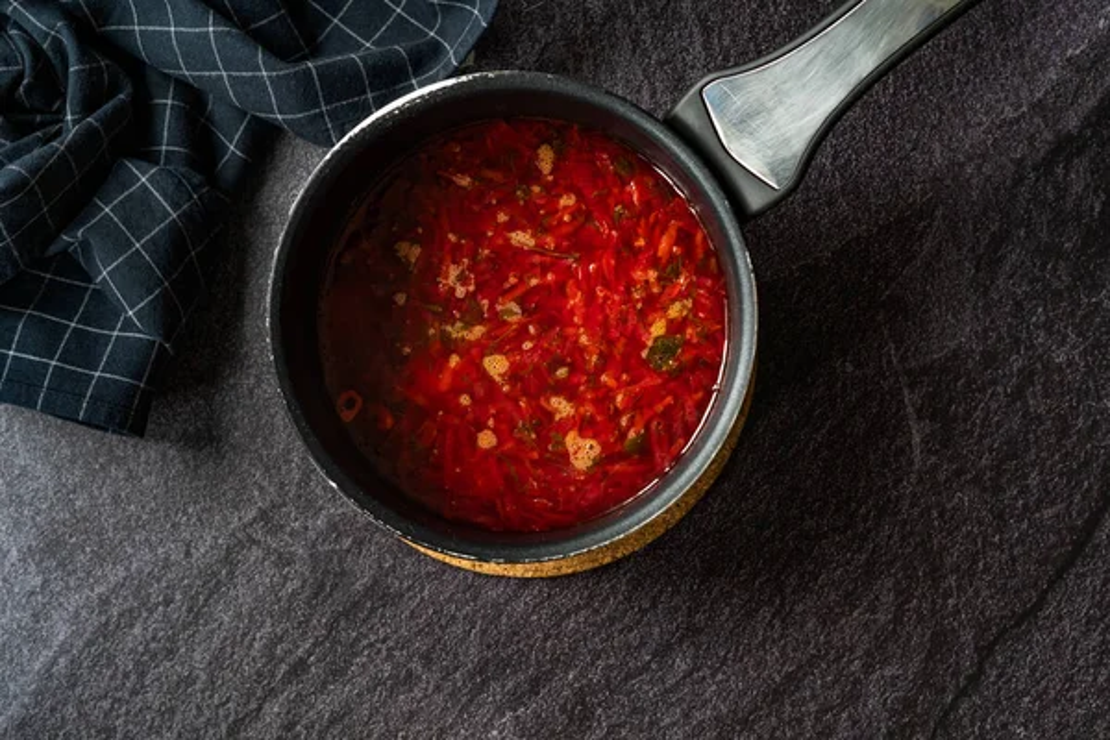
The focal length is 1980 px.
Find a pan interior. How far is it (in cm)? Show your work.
Location: (341, 206)
Edge pixels: (437, 550), (526, 73)
Apparent size = √((526 - 437)² + (550 - 73)²) = 485 px
Actual size ≈ 16.3 cm
Distance = focal length × actual size / apparent size = 1980 × 16.3 / 485 = 66.5 cm
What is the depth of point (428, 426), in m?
0.684
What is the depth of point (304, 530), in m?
0.751
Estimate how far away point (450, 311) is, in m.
0.688
